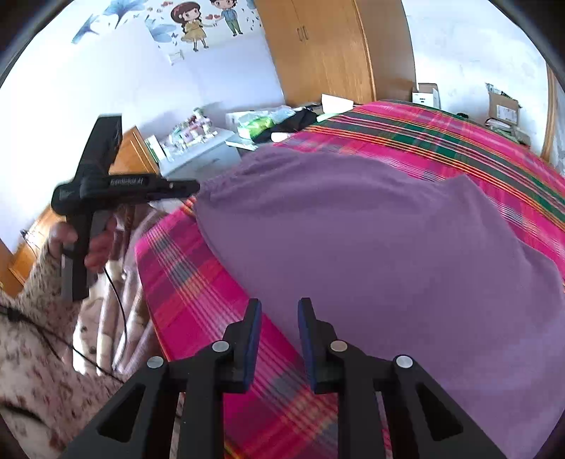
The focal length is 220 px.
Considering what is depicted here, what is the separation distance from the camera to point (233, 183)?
259 millimetres

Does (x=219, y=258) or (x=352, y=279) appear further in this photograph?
(x=219, y=258)

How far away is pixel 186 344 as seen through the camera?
16.1cm

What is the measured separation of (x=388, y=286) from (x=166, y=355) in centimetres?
19.5

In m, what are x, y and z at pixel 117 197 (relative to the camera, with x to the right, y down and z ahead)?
(-0.162, -0.049, 0.166)

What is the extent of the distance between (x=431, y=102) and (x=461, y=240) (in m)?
1.345

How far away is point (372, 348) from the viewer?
12.1cm

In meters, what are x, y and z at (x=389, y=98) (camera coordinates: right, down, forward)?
(0.601, -0.822, 0.871)

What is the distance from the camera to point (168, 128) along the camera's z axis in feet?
3.592

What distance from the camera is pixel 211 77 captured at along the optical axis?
104.0cm

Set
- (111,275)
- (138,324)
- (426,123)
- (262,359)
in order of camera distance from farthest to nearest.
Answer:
1. (111,275)
2. (138,324)
3. (426,123)
4. (262,359)

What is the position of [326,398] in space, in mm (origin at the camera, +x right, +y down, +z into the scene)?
(29, 96, 111)

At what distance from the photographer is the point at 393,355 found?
0.114 metres

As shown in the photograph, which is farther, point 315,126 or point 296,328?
point 315,126

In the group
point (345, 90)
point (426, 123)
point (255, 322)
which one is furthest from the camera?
point (345, 90)

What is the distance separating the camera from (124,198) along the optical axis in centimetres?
17.1

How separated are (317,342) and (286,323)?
0.227 feet

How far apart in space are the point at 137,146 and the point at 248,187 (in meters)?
1.113

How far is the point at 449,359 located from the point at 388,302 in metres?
0.065

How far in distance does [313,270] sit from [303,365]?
0.073 m

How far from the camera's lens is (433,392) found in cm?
4.7

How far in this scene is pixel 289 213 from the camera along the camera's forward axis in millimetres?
210
